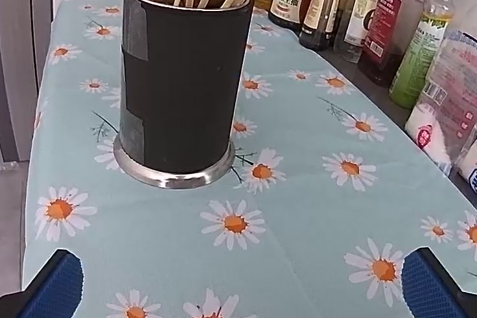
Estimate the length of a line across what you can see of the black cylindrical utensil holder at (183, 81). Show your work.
Real span ≈ 9.8 cm
Edges: (122, 79), (236, 95)
Span in the image = √((236 - 122)² + (95 - 79)²) = 115 px
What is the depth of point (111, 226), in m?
0.31
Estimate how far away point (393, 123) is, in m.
0.52
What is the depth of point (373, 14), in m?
0.60
